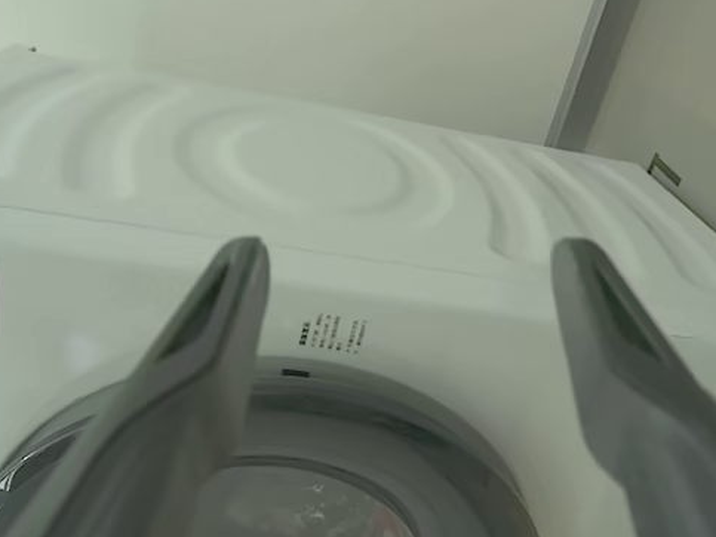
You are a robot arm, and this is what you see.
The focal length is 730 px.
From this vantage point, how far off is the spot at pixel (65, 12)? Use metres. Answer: Approx. 0.908 metres.
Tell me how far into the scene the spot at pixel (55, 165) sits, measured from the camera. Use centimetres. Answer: Approx. 54.5 centimetres.
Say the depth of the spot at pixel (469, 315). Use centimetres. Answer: Approx. 50.2 centimetres.
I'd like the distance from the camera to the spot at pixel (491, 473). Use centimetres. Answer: Approx. 52.1 centimetres.
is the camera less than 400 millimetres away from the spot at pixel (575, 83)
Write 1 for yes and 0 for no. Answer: 0
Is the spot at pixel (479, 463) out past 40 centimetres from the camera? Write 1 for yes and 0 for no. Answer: 1
